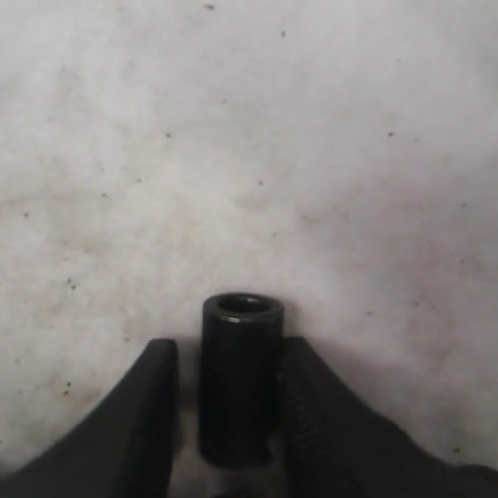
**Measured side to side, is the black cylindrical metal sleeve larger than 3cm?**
No.

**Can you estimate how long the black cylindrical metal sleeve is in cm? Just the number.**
3.6

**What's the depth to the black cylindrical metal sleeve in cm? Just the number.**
10.7

